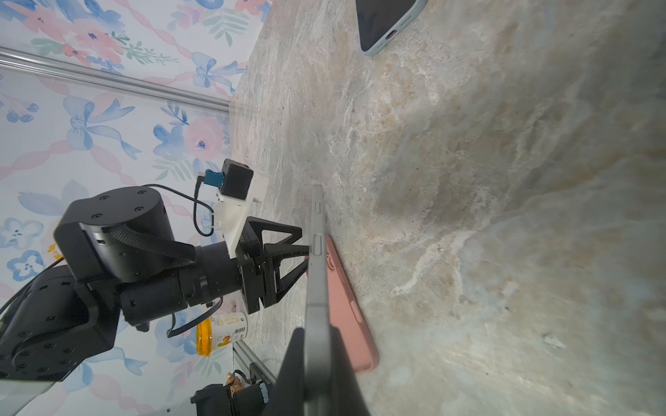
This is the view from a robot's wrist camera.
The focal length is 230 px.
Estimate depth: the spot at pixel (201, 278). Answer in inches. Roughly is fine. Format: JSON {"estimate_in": 9}
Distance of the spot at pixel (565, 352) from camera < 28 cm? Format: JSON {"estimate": true}
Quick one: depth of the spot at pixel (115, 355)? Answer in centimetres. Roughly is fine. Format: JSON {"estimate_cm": 59}
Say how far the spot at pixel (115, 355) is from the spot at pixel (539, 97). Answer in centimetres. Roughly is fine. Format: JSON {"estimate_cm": 89}
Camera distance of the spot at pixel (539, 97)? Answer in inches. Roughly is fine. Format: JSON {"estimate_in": 5}
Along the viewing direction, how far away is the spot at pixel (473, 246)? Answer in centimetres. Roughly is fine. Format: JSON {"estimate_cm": 16}
